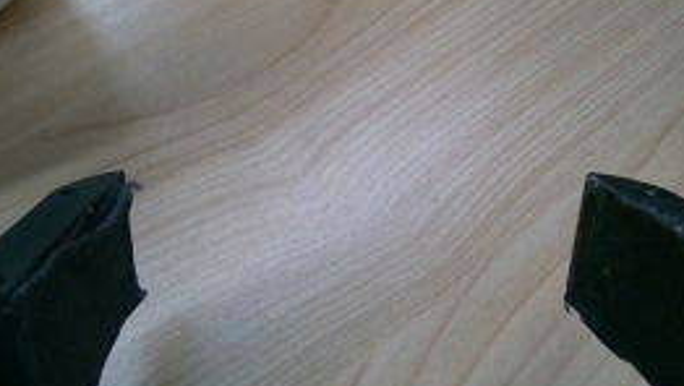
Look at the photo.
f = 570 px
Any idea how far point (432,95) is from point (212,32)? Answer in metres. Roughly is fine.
0.07 metres.
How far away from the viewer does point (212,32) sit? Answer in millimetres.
168 millimetres.
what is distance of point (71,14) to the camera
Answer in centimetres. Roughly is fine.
16 centimetres.
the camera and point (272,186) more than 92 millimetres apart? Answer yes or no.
Yes.
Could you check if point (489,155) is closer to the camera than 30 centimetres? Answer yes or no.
Yes.
